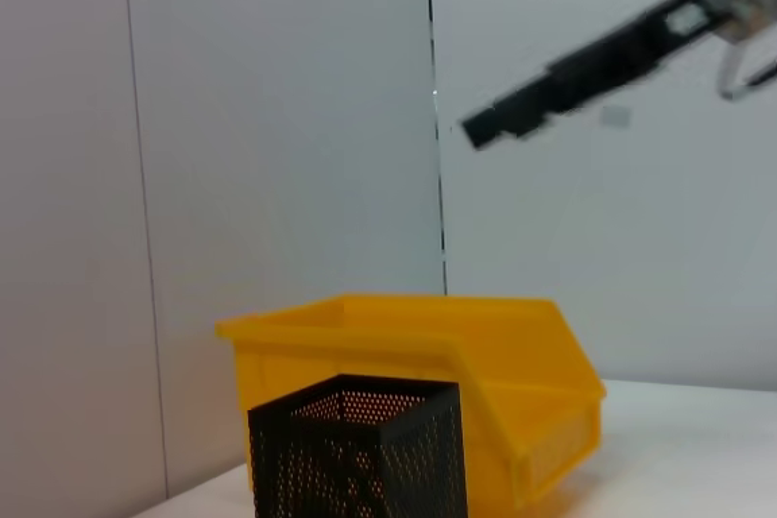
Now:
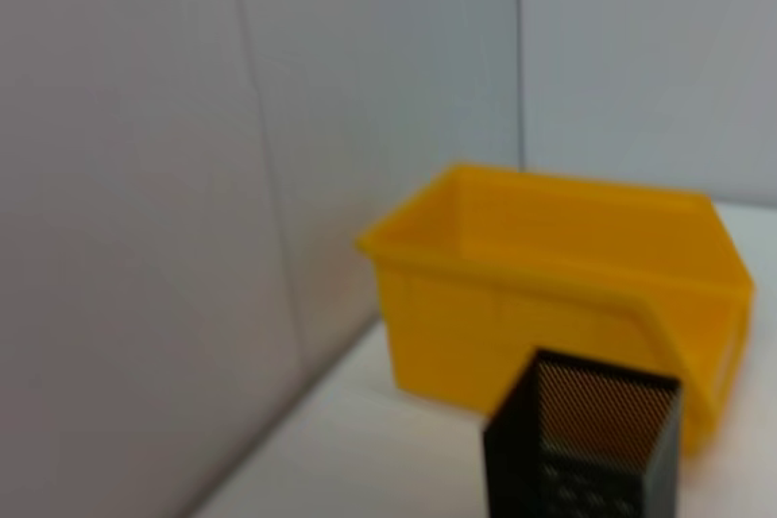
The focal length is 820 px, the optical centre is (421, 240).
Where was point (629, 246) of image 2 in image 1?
[490, 357]
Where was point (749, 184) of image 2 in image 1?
[656, 366]
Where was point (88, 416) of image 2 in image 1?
out of view
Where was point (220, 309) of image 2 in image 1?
[74, 377]
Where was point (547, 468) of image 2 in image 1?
[302, 438]
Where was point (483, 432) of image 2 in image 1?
[251, 411]
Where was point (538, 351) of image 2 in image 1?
[339, 375]
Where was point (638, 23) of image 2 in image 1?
[543, 214]
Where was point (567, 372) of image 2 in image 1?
[366, 398]
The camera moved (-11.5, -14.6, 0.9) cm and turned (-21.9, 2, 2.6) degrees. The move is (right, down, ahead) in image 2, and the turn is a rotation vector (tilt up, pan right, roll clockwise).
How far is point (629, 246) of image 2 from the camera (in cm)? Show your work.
In image 1: (490, 357)
Lens distortion: small
Corrected for the turn = (490, 357) rotated by (21.9, -2, -2.6) degrees = (460, 36)
Disparity in y = 36 - 246 = -210 px
Pixels from centre = 36 - 240 = -204 px
Depth = (focal length × move down - pixels from centre × move ahead) / disparity = (820 × (-14.6) - (-204) × 0.9) / (-210) = (-11972 - (-183.6)) / (-210) = -11788.4 / (-210) = 56.1 cm
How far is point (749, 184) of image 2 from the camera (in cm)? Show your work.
In image 1: (656, 366)
Lens distortion: small
Corrected for the turn = (656, 366) rotated by (21.9, -2, -2.6) degrees = (627, 38)
Disparity in y = 38 - 184 = -146 px
Pixels from centre = 38 - 240 = -202 px
Depth = (focal length × move down - pixels from centre × move ahead) / disparity = (820 × (-14.6) - (-202) × 0.9) / (-146) = (-11972 - (-181.8)) / (-146) = -11790.2 / (-146) = 80.8 cm
